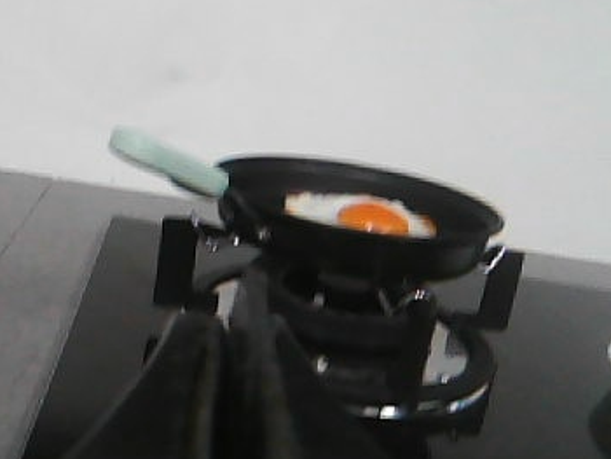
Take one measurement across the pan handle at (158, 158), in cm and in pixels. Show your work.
Actual span ≈ 6.2 cm
Endpoints: (110, 136), (224, 189)
Apparent span = sqrt((224 - 110)^2 + (189 - 136)^2) = 126 px
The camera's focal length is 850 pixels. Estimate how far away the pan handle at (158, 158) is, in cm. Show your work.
Distance from the camera = focal length * actual span / apparent span = 850 * 6.2 / 126 = 41.8 cm
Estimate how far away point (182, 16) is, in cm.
71.5
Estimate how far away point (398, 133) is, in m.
0.750
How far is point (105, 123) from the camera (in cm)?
74.0
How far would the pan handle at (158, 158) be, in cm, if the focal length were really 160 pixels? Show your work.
Distance from the camera = focal length * actual span / apparent span = 160 * 6.2 / 126 = 7.9 cm
